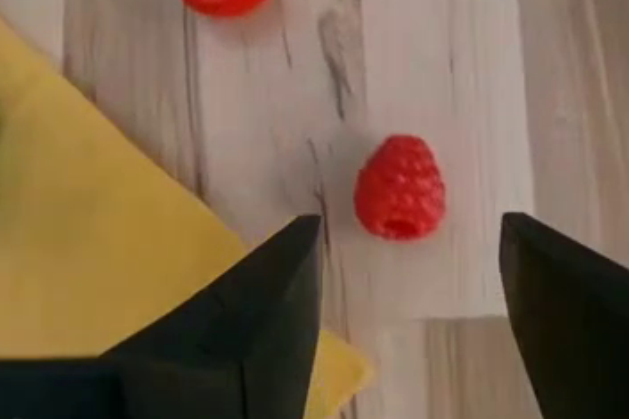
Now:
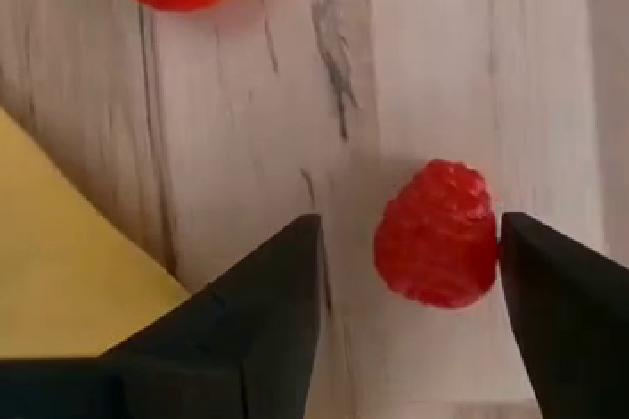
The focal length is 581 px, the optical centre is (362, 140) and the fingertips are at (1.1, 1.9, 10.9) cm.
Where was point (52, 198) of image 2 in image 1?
[119, 158]
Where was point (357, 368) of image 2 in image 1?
[347, 287]
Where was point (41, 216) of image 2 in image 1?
[112, 166]
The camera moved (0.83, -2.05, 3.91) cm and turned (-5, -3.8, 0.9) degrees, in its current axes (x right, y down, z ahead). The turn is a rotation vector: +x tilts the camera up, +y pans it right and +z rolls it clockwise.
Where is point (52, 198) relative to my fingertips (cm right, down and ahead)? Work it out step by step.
Match in image 1: (119, 158)
Lens distortion: small
Corrected for the turn = (119, 158) rotated by (5, 3.8, -0.9) degrees = (163, 111)
Parallax in x = 163 - 52 = 111 px
Pixels from centre = 163 - 362 = -199 px
Depth = (focal length * move right - pixels from centre * move ahead) / parallax = (581 * 0.83 - (-199) * 3.91) / 111 = (482.23 - (-778.09)) / 111 = 1260.32 / 111 = 11.4 cm
Right of the camera = (x - centre x) * depth / focal length = (52 - 362) * 11.4 / 581 = -6.1 cm
Down from the camera = (y - centre y) * depth / focal length = (198 - 140) * 11.4 / 581 = 1.1 cm
Offset = (right, down, depth) - fingertips = (-6.1, 1.1, 11.4) - (1.1, 1.9, 10.9) = (-7.2, -0.8, 0.5) cm
Would the fingertips close on that exact spot? no
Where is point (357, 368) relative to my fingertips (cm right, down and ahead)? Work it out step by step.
Match in image 1: (347, 287)
Lens distortion: small
Corrected for the turn = (347, 287) rotated by (5, 3.8, -0.9) degrees = (387, 234)
Parallax in y = 234 - 368 = -134 px
Pixels from centre = 234 - 140 = 94 px
Depth = (focal length * move down - pixels from centre * move ahead) / parallax = (581 * (-2.05) - 94 * 3.91) / (-134) = (-1191.05 - 367.54) / (-134) = -1558.59 / (-134) = 11.6 cm
Right of the camera = (x - centre x) * depth / focal length = (357 - 362) * 11.6 / 581 = -0.1 cm
Down from the camera = (y - centre y) * depth / focal length = (368 - 140) * 11.6 / 581 = 4.6 cm
Offset = (right, down, depth) - fingertips = (-0.1, 4.6, 11.6) - (1.1, 1.9, 10.9) = (-1.2, 2.7, 0.7) cm
Would the fingertips close on that exact spot? no
